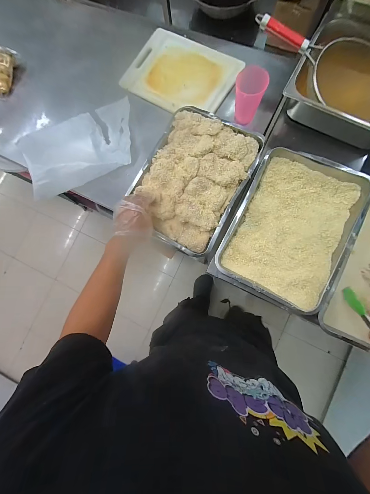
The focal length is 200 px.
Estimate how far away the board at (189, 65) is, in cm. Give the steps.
Endpoints: (138, 54), (226, 95)
Physical size ≈ 31.4 cm
Size in the image = √((226 − 138)² + (95 − 54)²) = 97 px
Distance = focal length × physical size ÷ size in the image = 200 × 31.4 ÷ 97 = 64.7 cm
